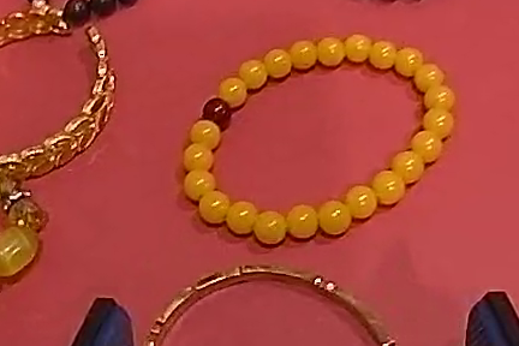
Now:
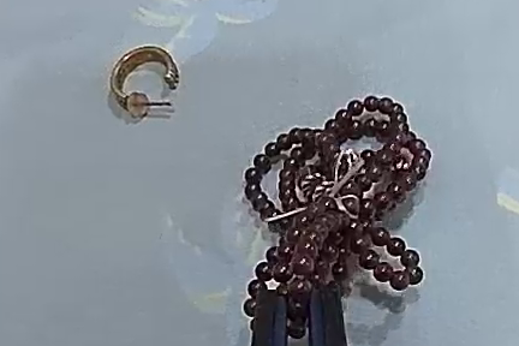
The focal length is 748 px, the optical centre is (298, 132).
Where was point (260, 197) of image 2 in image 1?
out of view
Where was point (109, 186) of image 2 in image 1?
out of view
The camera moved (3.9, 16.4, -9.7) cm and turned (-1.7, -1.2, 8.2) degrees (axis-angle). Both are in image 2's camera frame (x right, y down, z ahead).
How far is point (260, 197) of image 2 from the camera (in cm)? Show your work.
Match in image 1: out of view, so can't triangulate
Depth by eye: about 16.1 cm
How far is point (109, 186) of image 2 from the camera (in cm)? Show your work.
Match in image 1: out of view, so can't triangulate
Depth by eye: about 17.3 cm
